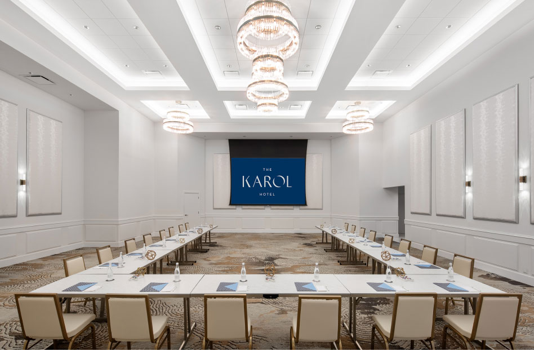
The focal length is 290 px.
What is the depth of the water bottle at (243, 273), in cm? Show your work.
Edge pixels: (243, 262), (243, 282)
Physical span ~ 25.3 cm
Apparent span = 282 - 262 = 20 px
Depth = focal length * physical span / apparent span = 290 * 25.3 / 20 = 366.9 cm
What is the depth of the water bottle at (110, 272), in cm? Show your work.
Edge pixels: (110, 261), (110, 281)
Physical span ~ 25.2 cm
Apparent span = 281 - 261 = 20 px
Depth = focal length * physical span / apparent span = 290 * 25.2 / 20 = 365.4 cm
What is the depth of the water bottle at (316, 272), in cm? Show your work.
Edge pixels: (316, 262), (316, 281)
Physical span ~ 25.2 cm
Apparent span = 281 - 262 = 19 px
Depth = focal length * physical span / apparent span = 290 * 25.2 / 19 = 384.6 cm
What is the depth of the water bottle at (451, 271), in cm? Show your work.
Edge pixels: (450, 262), (450, 281)
Physical span ~ 25.2 cm
Apparent span = 281 - 262 = 19 px
Depth = focal length * physical span / apparent span = 290 * 25.2 / 19 = 384.6 cm
